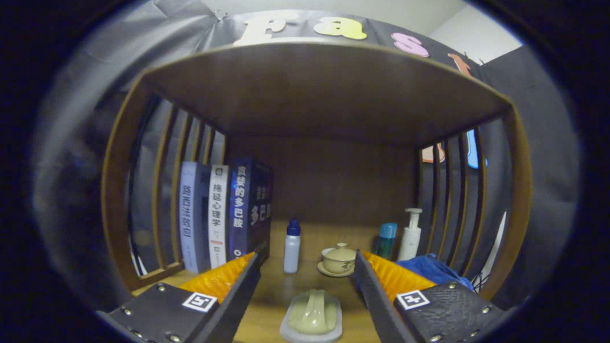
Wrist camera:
(1) Is the surface at (239, 304) at a shallower depth than the surface at (360, 161)?
Solution: yes
(2) Is the surface at (216, 217) at a shallower depth than the surface at (261, 123)?
Solution: yes
(3) Is the surface at (186, 119) at a shallower depth than the surface at (287, 233)?
Solution: yes
(4) At what distance from the camera does the surface at (327, 235) appear? Reply in plain English.
Solution: 45.3 cm or so.
(5) Distance between the surface at (360, 161) and the surface at (216, 217) please
Reply in plain English.
Solution: That's roughly 37.5 cm.
